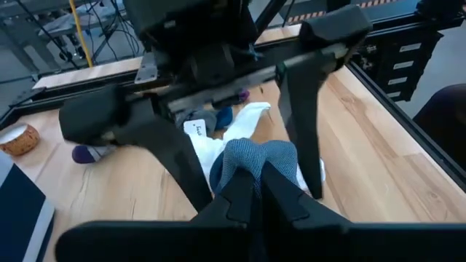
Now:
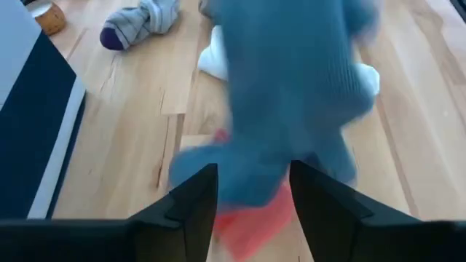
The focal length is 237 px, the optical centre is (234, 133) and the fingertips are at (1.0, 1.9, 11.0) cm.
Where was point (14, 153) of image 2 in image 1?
out of view
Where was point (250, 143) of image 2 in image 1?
out of view
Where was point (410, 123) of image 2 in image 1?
[360, 199]
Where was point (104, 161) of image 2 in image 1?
out of view
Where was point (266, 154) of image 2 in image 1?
out of view
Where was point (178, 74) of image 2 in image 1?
[147, 180]
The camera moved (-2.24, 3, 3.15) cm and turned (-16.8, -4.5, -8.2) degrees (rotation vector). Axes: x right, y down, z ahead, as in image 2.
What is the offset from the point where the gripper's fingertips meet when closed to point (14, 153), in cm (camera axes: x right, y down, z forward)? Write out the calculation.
Match in image 1: out of view, so can't triangulate
Depth by eye ~ 20.8 cm
Right of the camera ~ -19.7 cm
Down from the camera ~ 1.8 cm
Offset = (right, down, depth) - fingertips = (-19.7, 1.8, 20.8) - (1.0, 1.9, 11.0) = (-20.7, -0.1, 9.8) cm
Between the fingers? no
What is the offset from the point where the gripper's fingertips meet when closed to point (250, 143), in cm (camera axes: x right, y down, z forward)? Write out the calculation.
Match in image 1: out of view, so can't triangulate
Depth by eye ~ 11.4 cm
Right of the camera = (x - centre x) * depth / focal length = (250 - 234) * 11.4 / 237 = 0.8 cm
Down from the camera = (y - centre y) * depth / focal length = (143 - 133) * 11.4 / 237 = 0.5 cm
Offset = (right, down, depth) - fingertips = (0.8, 0.5, 11.4) - (1.0, 1.9, 11.0) = (-0.2, -1.4, 0.4) cm
Between the fingers? maybe
